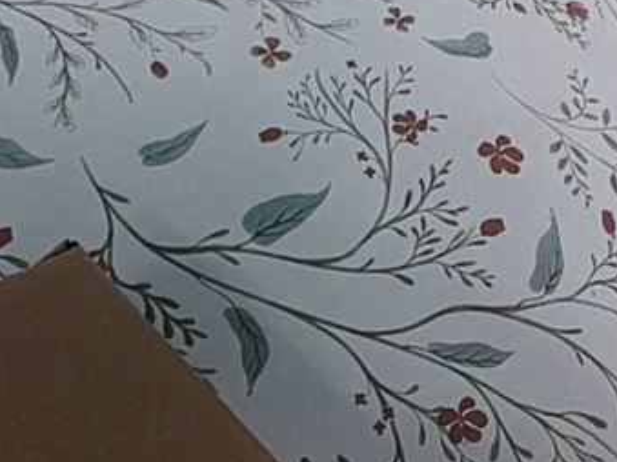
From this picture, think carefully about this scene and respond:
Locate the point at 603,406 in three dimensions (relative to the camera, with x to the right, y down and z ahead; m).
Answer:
(0.102, 0.058, 0.191)

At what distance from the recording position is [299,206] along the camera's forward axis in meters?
0.206

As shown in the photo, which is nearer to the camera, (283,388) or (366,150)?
(283,388)

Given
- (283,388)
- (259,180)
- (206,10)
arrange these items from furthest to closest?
(206,10)
(259,180)
(283,388)

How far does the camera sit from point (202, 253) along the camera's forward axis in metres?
0.197

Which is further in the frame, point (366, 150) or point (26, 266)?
point (366, 150)

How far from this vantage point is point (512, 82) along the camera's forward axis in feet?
0.766

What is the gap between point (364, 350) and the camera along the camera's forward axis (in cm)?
19.0

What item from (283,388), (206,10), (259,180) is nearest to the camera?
(283,388)

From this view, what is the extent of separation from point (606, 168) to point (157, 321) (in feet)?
0.577

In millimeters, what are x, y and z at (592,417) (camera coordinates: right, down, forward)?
(97, 61, 189)

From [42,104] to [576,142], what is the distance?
20.3 centimetres

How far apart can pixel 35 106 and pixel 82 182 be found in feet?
0.129

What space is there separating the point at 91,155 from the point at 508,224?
0.482ft

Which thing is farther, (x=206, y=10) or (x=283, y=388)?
(x=206, y=10)

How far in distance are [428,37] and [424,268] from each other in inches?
3.79

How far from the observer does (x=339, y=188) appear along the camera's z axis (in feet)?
0.687

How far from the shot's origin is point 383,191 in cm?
21.0

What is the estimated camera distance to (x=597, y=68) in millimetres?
242

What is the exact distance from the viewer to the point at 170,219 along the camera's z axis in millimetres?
200

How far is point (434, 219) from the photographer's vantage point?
208mm

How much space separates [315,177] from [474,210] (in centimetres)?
5.6

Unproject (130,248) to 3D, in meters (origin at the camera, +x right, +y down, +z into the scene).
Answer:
(-0.057, 0.005, 0.195)
